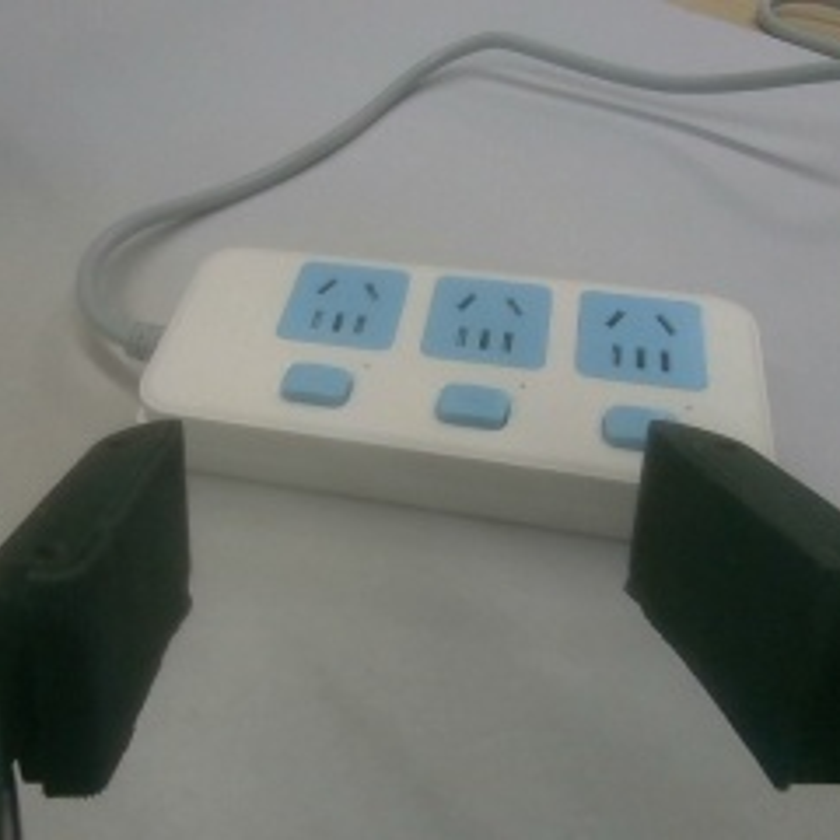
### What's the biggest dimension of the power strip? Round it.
Somewhere around 16 centimeters.

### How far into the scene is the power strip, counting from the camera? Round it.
Roughly 20 centimeters.

